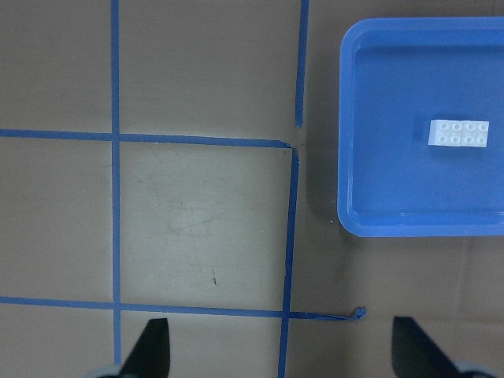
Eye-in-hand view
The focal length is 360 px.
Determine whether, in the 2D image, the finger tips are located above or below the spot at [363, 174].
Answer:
In the 2D image, the finger tips are below the spot at [363, 174].
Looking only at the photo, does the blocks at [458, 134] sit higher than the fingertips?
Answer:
Yes.
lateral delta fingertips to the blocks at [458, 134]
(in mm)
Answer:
Probably 242 millimetres to the right.
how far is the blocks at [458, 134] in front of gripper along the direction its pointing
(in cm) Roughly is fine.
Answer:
30 centimetres ahead.
